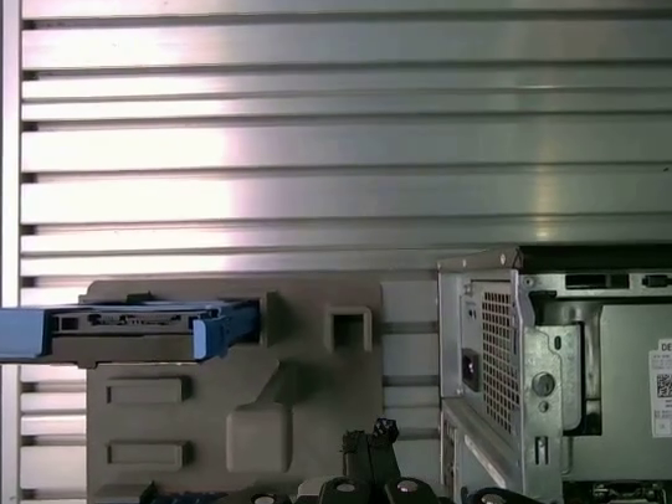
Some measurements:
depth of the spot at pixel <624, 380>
8 inches
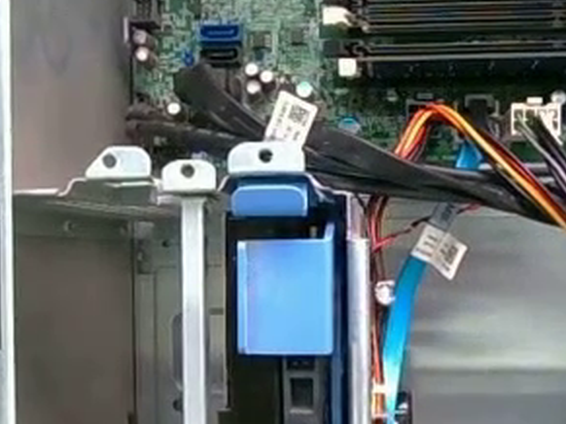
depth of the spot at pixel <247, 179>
7 inches
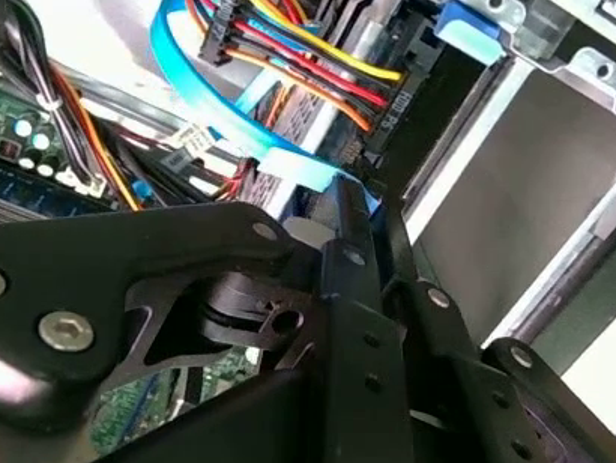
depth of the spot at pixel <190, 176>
11 inches
